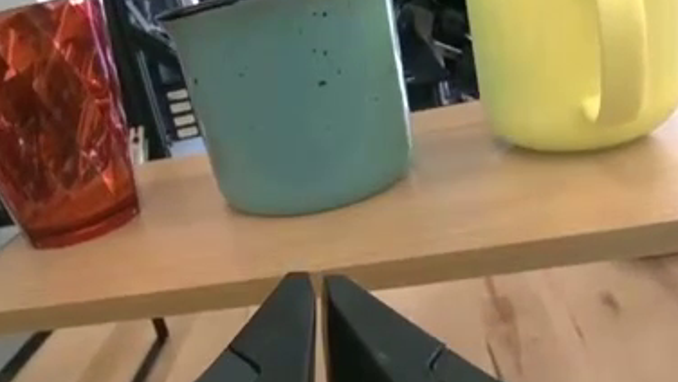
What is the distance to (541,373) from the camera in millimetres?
344

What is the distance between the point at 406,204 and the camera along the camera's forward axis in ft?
0.801

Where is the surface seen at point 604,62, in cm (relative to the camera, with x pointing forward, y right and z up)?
(21.0, 9.0, 4.4)

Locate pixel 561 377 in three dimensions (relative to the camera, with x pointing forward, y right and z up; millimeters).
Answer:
(338, 123, -104)

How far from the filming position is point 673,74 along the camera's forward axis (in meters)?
0.246

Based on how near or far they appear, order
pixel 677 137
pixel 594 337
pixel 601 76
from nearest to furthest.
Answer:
1. pixel 601 76
2. pixel 677 137
3. pixel 594 337

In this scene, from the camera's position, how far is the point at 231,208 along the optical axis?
0.281 metres

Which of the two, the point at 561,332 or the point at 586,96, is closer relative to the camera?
the point at 586,96

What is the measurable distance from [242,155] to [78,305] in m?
0.092

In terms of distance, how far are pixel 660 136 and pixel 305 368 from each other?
23.6cm

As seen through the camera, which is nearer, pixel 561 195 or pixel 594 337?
pixel 561 195

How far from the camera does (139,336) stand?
46.4 centimetres

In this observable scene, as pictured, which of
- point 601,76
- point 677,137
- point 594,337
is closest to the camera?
point 601,76

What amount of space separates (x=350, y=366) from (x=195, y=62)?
18.8cm

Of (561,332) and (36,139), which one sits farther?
(561,332)

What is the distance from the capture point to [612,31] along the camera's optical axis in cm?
20.3

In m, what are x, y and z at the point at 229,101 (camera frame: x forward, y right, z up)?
(0.243, -0.046, 0.037)

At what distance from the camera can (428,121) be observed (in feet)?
1.140

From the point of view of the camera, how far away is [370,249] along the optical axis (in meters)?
0.214

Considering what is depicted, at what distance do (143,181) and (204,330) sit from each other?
14.8cm

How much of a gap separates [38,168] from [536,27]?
0.224 m

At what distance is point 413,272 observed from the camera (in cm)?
20.5

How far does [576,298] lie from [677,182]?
0.208m
